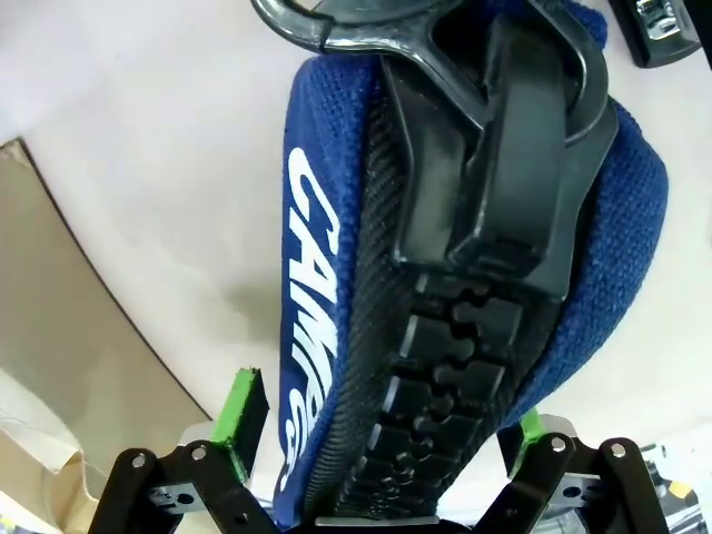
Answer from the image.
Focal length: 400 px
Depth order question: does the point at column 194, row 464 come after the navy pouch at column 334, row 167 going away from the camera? yes
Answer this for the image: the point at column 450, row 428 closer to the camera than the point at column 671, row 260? yes
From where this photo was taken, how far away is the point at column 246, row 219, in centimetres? 13.4cm
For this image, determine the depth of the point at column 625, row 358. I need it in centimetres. 16.5cm
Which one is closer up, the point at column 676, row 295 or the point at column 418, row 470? the point at column 418, row 470
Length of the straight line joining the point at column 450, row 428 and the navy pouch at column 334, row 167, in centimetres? 5.0cm
